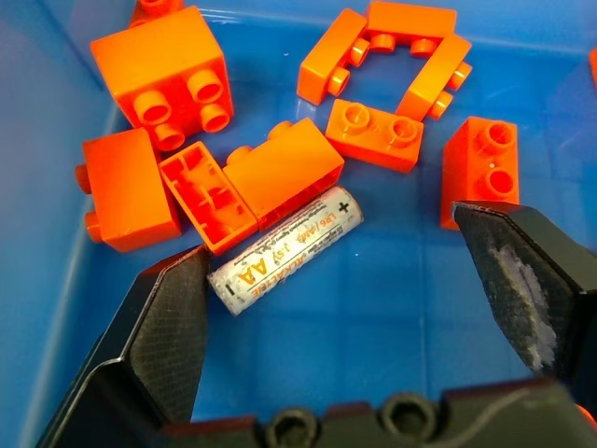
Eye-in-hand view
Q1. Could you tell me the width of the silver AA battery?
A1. 0.5 inches.

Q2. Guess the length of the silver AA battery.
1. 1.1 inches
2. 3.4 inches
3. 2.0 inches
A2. 3. 2.0 inches

